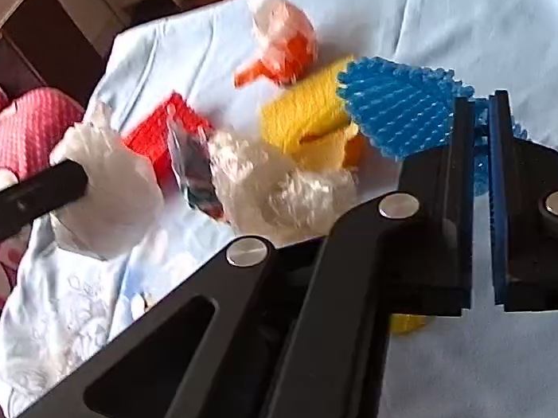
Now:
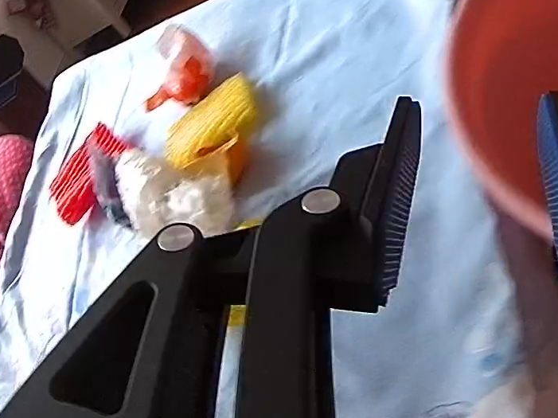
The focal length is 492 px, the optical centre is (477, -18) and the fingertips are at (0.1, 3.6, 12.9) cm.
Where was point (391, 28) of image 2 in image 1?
[531, 26]
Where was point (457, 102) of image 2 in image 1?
out of view
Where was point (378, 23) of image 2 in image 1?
[516, 19]
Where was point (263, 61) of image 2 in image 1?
[377, 46]
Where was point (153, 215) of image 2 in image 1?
[254, 207]
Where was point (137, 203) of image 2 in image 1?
[236, 191]
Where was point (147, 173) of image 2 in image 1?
[252, 159]
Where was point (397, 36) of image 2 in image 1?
[539, 35]
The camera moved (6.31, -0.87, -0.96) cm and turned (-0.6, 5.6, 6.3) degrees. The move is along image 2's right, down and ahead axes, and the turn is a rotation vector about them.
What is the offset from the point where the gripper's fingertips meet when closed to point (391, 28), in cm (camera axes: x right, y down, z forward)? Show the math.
Match in image 1: (531, 26)
Lens distortion: small
Without the rotation = (531, 26) rotated by (0.6, -5.6, -6.3) degrees = (487, 17)
Parallax in x = 487 - 391 = 96 px
Pixels from centre = 487 - 477 = 10 px
Depth = (focal length · move right - pixels from centre · move ahead) / parallax = (492 · 6.31 - 10 · (-0.96)) / 96 = (3104.52 - (-9.6)) / 96 = 3114.12 / 96 = 32.4 cm
Right of the camera = (x - centre x) · depth / focal length = (391 - 477) · 32.4 / 492 = -5.7 cm
Down from the camera = (y - centre y) · depth / focal length = (28 - (-18)) · 32.4 / 492 = 3.0 cm
From the fingertips = (right, down, depth) - fingertips = (-5.7, 3.0, 32.4) - (0.1, 3.6, 12.9) = (-5.8, -0.6, 19.5) cm
Would closing now pinch that exact spot? no
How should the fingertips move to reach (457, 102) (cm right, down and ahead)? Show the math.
Match in image 1: out of view, so can't triangulate
Estimated depth ≈ 21.0 cm
Right of the camera = (x - centre x) · depth / focal length = (457 - 477) · 21.0 / 492 = -0.9 cm
Down from the camera = (y - centre y) · depth / focal length = (102 - (-18)) · 21.0 / 492 = 5.1 cm
From the fingertips = (right, down, depth) - fingertips = (-0.9, 5.1, 21.0) - (0.1, 3.6, 12.9) = (-1.0, 1.5, 8.1) cm
Would closing now pinch that exact spot? no
